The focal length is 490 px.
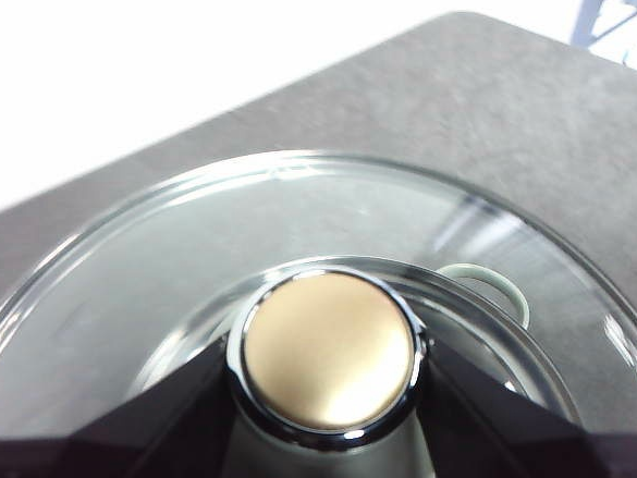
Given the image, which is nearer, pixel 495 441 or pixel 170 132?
pixel 495 441

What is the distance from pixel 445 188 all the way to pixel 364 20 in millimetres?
716

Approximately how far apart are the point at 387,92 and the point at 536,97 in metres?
0.22

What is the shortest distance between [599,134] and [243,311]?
71.0 cm

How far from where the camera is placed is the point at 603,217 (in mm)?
559

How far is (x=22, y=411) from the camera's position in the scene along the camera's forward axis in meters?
0.18

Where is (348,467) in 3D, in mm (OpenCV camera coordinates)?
(6, 46, 100)

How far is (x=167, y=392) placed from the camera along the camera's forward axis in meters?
0.09

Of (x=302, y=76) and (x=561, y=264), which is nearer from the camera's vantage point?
(x=561, y=264)

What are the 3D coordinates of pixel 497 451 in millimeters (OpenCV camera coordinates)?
(28, 34, 78)

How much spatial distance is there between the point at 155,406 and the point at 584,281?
0.16 meters

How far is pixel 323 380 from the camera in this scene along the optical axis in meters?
0.10

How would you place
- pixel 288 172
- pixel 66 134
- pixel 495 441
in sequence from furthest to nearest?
pixel 66 134 > pixel 288 172 > pixel 495 441

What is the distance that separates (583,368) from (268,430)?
0.42 m

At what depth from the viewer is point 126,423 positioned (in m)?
0.08

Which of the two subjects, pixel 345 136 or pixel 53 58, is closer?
pixel 53 58

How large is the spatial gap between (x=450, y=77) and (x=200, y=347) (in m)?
0.74

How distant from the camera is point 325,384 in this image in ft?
0.31

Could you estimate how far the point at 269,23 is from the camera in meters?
0.72

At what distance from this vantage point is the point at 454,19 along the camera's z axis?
0.96m

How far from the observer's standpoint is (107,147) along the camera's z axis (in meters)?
0.65

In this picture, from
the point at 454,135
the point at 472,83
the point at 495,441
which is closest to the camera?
the point at 495,441

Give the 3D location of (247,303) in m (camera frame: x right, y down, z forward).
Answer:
(-0.015, 0.014, 0.108)
